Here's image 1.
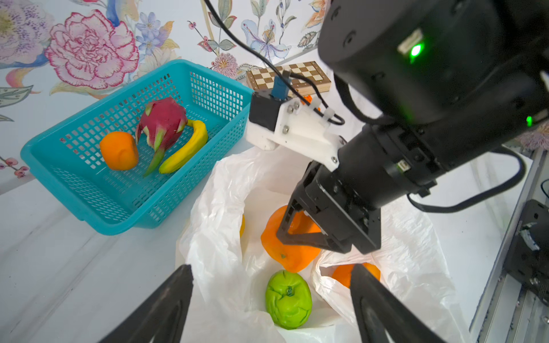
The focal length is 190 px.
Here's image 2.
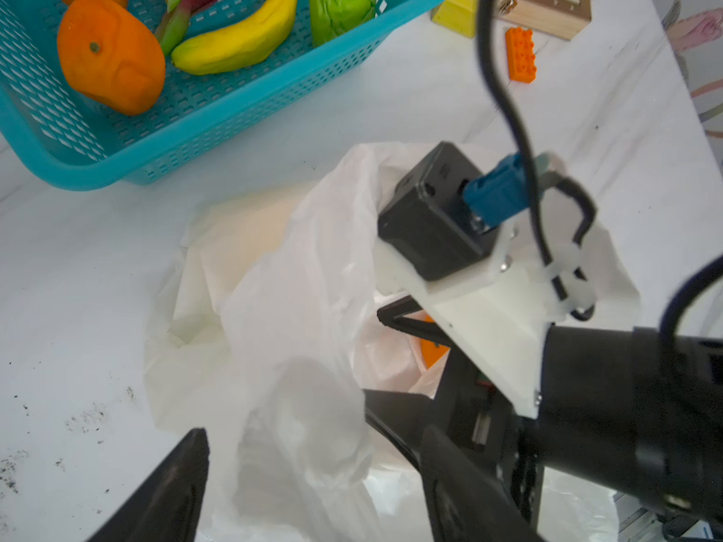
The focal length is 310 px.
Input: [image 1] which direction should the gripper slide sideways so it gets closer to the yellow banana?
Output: left
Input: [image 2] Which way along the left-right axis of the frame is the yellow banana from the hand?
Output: left
